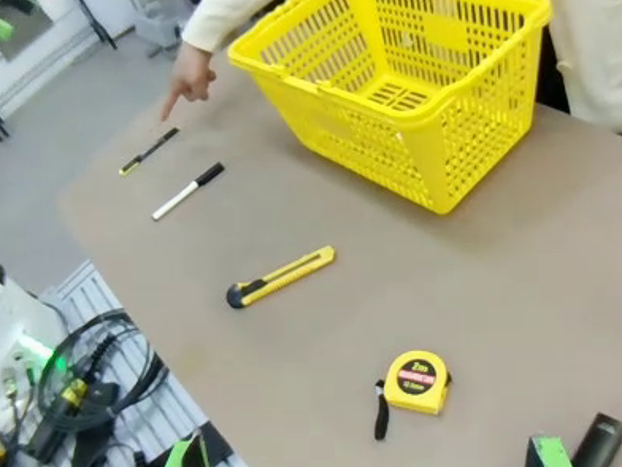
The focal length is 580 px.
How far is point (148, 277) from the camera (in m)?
0.779
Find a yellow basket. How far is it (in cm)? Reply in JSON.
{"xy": [397, 70], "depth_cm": 86.0}
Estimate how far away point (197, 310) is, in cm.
71.3
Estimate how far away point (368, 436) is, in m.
0.549
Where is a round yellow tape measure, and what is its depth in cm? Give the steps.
Location: (418, 377)
Opposite edges: (380, 402), (447, 371)
Size in the image = √((447 − 380)² + (402 − 371)²) = 74 px
True size ≈ 7.4 cm
Distance from the camera = focal length × true size ÷ size in the image = 580 × 7.4 ÷ 74 = 58.0 cm
